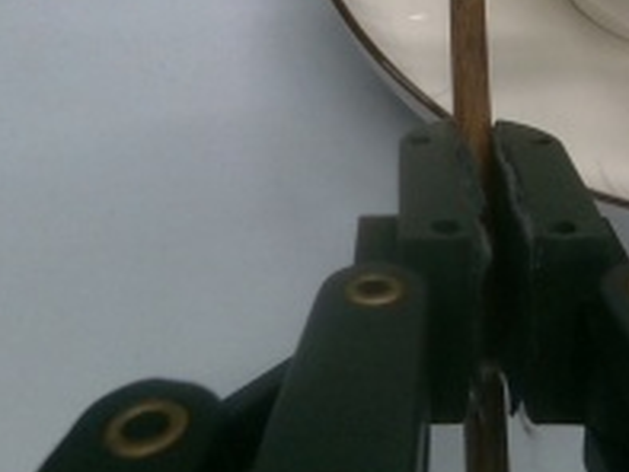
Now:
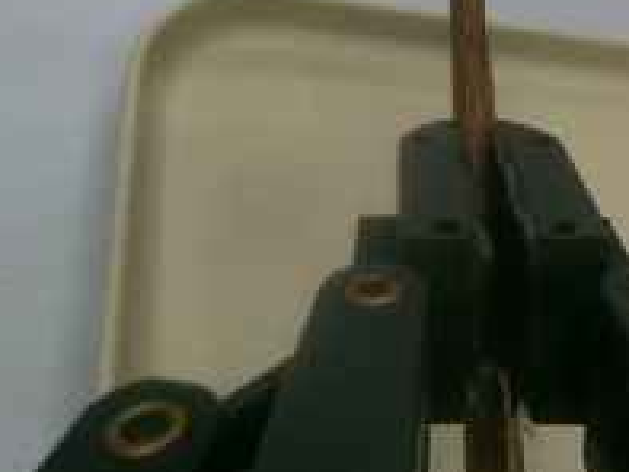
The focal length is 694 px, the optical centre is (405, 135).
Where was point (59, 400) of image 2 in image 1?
out of view
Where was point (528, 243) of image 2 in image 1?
on the gripper
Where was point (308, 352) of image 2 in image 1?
on the gripper
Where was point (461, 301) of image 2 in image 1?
on the gripper
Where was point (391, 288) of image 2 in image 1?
on the gripper
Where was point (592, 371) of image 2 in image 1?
on the gripper
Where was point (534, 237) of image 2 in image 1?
on the gripper
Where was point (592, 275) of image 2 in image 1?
on the gripper
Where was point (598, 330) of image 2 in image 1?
on the gripper
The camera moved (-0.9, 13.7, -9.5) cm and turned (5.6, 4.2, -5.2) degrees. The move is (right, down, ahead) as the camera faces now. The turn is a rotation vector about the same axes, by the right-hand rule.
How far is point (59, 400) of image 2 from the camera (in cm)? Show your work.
In image 1: out of view, so can't triangulate
Estimated depth ≈ 12.3 cm
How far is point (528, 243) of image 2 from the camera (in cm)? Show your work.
In image 1: it moves with the camera, so can't triangulate
Estimated depth ≈ 7.5 cm
